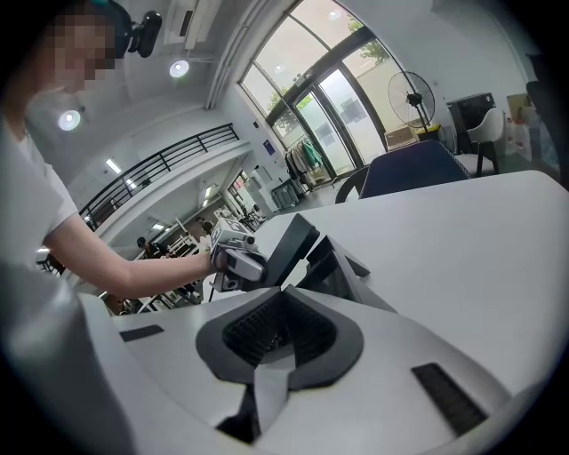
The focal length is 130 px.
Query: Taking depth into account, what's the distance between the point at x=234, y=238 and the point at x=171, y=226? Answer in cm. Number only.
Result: 674.6
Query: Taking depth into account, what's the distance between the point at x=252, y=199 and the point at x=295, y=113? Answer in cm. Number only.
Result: 362.9
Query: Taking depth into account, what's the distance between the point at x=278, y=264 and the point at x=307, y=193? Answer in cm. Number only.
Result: 415.9
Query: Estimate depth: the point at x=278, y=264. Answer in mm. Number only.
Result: 185
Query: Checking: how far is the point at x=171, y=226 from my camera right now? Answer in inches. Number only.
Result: 193.4
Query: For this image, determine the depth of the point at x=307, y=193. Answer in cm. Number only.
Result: 415.7
